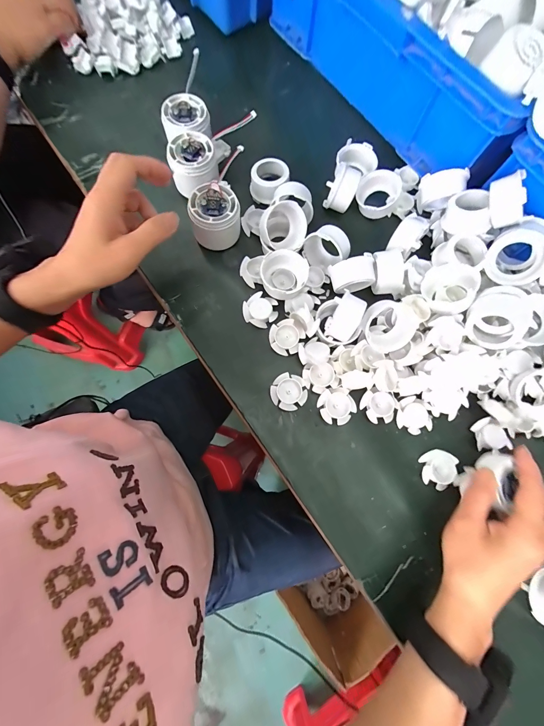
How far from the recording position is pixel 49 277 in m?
0.254

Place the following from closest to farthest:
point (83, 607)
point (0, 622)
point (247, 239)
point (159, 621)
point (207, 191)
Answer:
point (0, 622), point (83, 607), point (159, 621), point (207, 191), point (247, 239)

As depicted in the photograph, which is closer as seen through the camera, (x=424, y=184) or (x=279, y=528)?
(x=424, y=184)

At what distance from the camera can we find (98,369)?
0.993m

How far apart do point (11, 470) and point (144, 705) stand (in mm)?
150

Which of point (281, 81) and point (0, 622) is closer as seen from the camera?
point (0, 622)

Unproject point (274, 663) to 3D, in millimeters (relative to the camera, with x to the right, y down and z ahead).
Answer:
(9, 878, 862)

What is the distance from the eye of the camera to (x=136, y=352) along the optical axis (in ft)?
3.314

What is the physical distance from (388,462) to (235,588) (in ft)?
1.090

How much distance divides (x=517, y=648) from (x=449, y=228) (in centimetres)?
47.0

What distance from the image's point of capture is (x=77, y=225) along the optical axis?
0.833ft

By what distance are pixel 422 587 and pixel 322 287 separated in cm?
33.8

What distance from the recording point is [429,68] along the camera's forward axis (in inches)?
12.65

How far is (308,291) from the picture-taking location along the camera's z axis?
14.29 inches

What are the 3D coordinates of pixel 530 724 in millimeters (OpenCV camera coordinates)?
(244, 340, 277)

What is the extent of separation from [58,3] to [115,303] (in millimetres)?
535

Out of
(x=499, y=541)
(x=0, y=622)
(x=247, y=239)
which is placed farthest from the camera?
(x=247, y=239)

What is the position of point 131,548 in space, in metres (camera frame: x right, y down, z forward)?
(-0.098, 0.129, 0.205)

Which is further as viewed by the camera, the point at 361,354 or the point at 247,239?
the point at 247,239

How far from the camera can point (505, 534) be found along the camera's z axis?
0.248 m

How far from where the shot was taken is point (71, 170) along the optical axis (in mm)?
379

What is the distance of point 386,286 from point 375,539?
0.275 meters

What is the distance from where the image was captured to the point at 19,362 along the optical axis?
89.7cm
